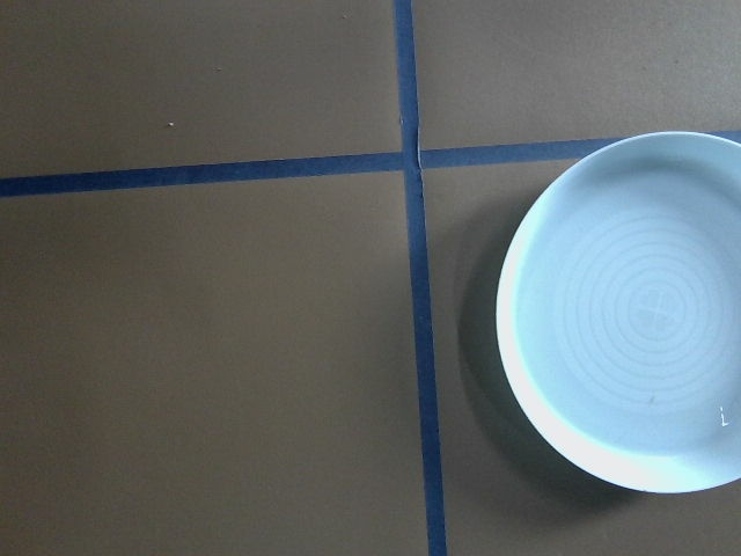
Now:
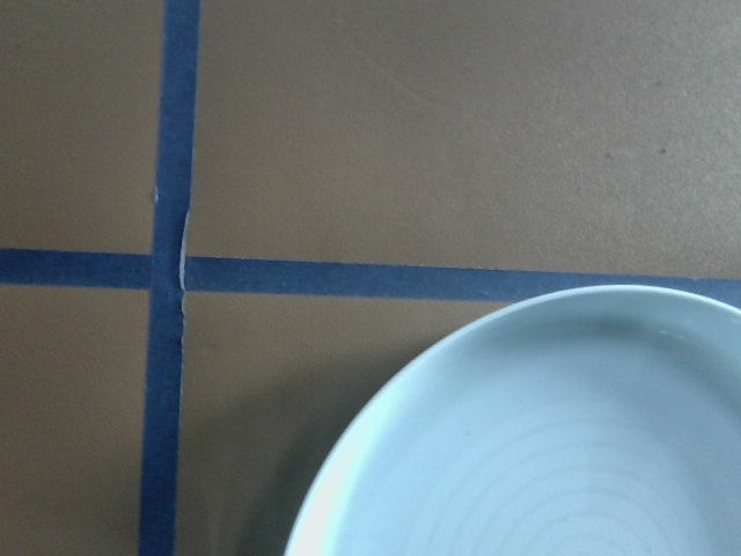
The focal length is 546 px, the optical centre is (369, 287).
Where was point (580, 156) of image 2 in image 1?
[628, 71]
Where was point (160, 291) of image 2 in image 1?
[409, 170]
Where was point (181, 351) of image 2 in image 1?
[423, 200]
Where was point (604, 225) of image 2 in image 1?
[646, 108]
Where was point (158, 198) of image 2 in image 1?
[402, 121]
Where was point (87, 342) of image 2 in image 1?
[375, 200]
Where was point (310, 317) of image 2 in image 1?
[488, 176]
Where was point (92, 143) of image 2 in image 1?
[365, 96]
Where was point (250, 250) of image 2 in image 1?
[452, 144]
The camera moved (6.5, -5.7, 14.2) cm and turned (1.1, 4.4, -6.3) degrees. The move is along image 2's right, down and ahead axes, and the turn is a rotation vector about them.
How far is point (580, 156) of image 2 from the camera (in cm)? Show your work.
In image 1: (628, 71)
Lens distortion: small
Without the rotation = (628, 71) rotated by (-1.1, -4.4, 6.3) degrees = (597, 116)
Shift in y = 116 − 156 = -40 px
Pixels from centre = 116 − 287 = -171 px
Depth = (focal length × move down − pixels from centre × move ahead) ÷ shift = (546 × (-5.7) − (-171) × 14.2) ÷ (-40) = (-3112.2 − (-2428.2)) ÷ (-40) = -684 ÷ (-40) = 17.1 cm
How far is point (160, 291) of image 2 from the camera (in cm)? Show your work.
In image 1: (409, 170)
Lens distortion: small
Without the rotation = (409, 170) rotated by (-1.1, -4.4, 6.3) degrees = (379, 184)
Shift in x = 379 − 160 = 219 px
Pixels from centre = 379 − 369 = 10 px
Depth = (focal length × move right − pixels from centre × move ahead) ÷ shift = (546 × 6.5 − 10 × 14.2) ÷ 219 = (3549 − 142) ÷ 219 = 3407 ÷ 219 = 15.6 cm
